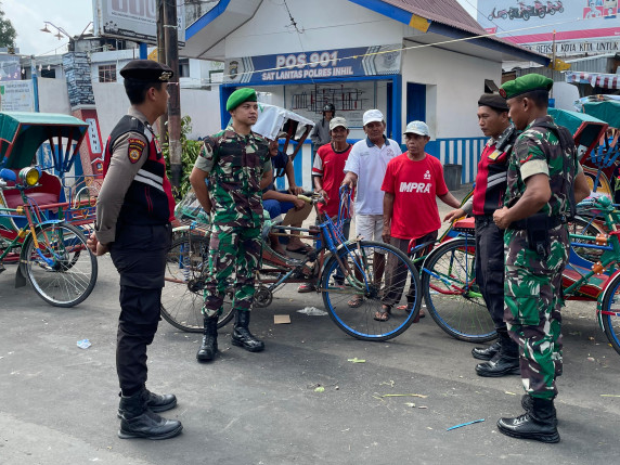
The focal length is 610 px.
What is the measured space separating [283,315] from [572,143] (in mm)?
3104

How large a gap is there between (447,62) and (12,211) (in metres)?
9.64

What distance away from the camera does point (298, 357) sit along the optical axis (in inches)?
179

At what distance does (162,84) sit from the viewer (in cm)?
343

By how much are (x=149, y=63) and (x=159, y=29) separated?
5.70 meters

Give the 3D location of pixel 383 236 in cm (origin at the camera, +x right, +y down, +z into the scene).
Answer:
(67, 4, 550)

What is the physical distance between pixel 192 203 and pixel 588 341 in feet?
12.1

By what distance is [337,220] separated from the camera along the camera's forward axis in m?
5.36

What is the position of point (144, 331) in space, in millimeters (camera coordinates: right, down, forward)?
(-898, 538, 3393)

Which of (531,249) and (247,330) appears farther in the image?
(247,330)

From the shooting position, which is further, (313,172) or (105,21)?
(105,21)

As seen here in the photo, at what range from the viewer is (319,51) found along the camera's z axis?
12.9 meters

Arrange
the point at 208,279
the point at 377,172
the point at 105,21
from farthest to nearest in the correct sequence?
the point at 105,21, the point at 377,172, the point at 208,279

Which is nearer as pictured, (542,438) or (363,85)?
(542,438)

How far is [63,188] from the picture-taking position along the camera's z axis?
25.1ft

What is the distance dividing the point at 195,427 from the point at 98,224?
49.3 inches

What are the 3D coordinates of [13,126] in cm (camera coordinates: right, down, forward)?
(-342, -123, 726)

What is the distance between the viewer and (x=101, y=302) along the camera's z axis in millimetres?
6090

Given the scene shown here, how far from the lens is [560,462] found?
9.75ft

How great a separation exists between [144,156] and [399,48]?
9394 mm

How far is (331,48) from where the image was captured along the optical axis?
12.7 metres

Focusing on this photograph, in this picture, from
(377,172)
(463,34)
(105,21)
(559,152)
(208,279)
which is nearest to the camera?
(559,152)

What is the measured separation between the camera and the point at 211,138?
4490mm
